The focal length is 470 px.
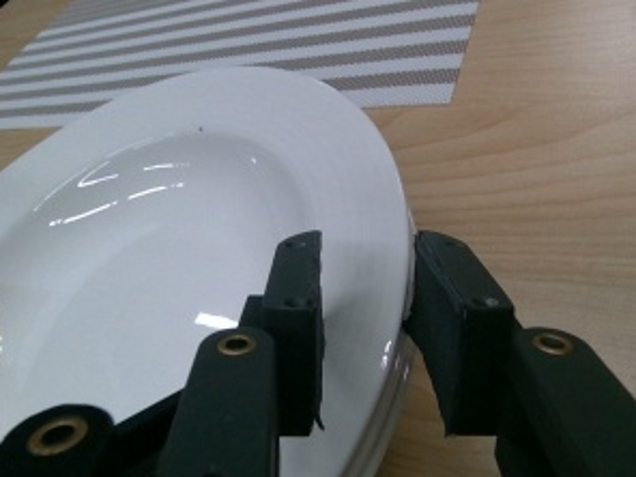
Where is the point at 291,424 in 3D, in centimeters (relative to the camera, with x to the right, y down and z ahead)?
(-0.4, 3.0, 7.6)

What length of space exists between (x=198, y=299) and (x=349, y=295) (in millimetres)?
87

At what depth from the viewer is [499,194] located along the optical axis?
0.577 ft

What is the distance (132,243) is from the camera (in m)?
0.196

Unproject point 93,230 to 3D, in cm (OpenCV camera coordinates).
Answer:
(-9.6, -0.3, 20.3)

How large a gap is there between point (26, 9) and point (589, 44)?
625 millimetres

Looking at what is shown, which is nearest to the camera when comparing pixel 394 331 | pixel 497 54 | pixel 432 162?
pixel 394 331

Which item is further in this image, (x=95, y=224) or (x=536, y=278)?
(x=95, y=224)

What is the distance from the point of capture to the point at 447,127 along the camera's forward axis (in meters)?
0.206

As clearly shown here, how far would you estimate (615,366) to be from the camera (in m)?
0.129

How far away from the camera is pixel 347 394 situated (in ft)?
0.283

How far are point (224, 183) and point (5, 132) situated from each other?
29.5cm

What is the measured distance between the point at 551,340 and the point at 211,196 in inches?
5.60

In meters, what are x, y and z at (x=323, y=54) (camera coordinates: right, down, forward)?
(0.003, -0.108, 0.275)

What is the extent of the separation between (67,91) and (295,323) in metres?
0.390

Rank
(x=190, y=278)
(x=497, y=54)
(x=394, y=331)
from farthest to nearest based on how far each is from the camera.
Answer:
1. (x=497, y=54)
2. (x=190, y=278)
3. (x=394, y=331)

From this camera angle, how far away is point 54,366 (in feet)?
0.588

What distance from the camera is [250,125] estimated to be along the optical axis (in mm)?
173

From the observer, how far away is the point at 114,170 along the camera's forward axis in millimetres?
201

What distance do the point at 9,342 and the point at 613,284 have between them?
0.724ft

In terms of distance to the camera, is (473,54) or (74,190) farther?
(473,54)

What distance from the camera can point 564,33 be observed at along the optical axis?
8.42 inches

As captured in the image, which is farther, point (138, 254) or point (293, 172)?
point (138, 254)
